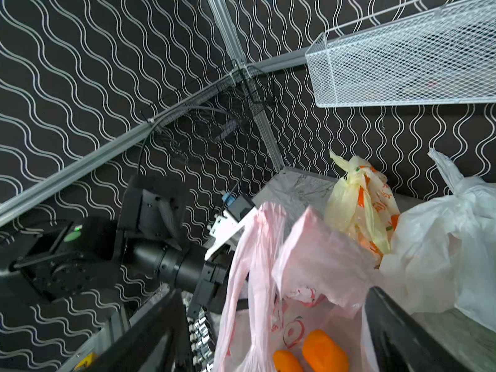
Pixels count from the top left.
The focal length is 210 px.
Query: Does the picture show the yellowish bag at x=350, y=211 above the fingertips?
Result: Yes
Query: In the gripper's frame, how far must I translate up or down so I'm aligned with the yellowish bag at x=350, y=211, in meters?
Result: Down by 0.154m
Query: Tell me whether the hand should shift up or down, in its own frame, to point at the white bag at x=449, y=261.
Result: Down
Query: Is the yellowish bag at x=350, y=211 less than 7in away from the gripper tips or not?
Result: No
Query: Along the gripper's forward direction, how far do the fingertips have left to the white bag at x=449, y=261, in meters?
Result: Around 0.171m
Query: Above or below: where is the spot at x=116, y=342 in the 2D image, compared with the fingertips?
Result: Below
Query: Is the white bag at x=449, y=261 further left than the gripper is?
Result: No
